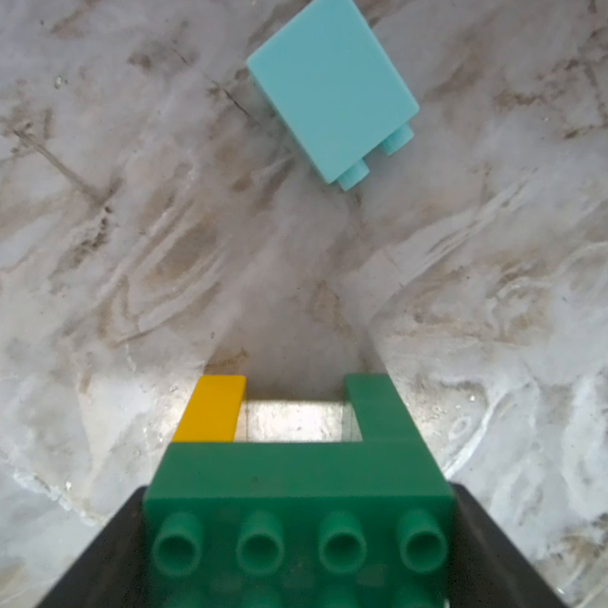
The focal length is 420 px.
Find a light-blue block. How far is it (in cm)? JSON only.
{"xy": [324, 71], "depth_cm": 11.2}
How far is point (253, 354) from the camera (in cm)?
14.0
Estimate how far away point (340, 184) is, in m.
0.123
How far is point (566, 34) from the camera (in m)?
0.125
